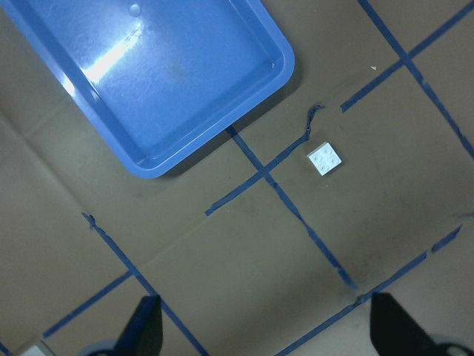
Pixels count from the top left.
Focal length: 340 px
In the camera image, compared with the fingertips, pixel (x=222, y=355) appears lower.
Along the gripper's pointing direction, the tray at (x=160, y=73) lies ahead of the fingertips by 0.326 m.
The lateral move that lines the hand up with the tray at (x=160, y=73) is 0.119 m left.
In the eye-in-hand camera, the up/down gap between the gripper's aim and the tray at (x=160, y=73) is 0.164 m up.
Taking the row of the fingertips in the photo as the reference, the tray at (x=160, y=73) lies above it.
